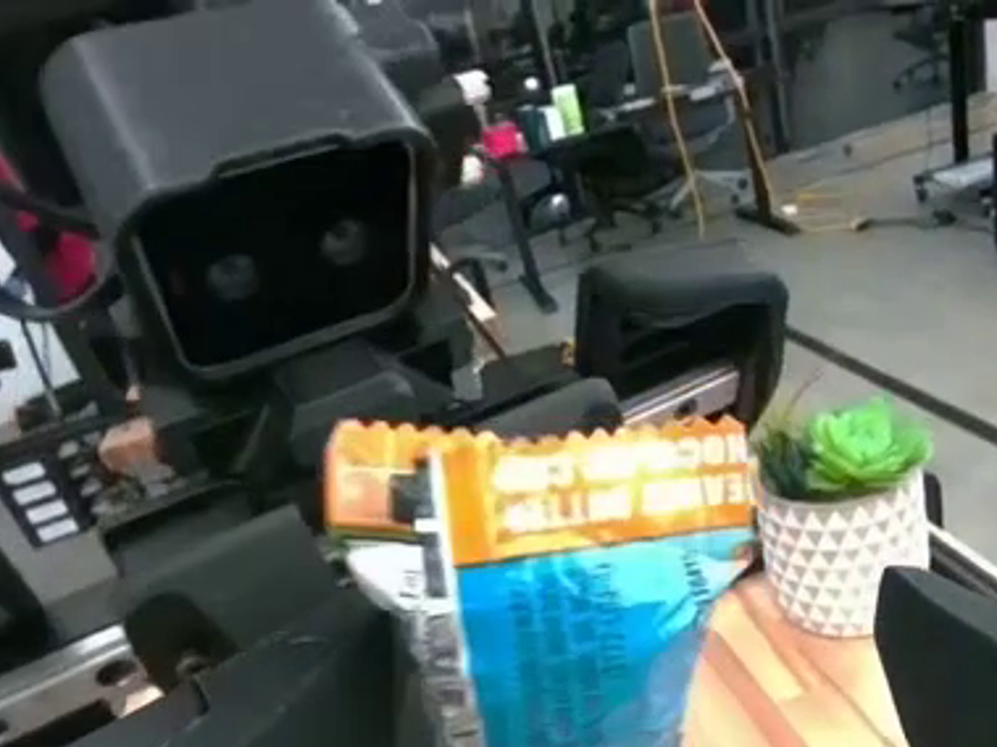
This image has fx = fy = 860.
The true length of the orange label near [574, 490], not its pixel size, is 27 mm.
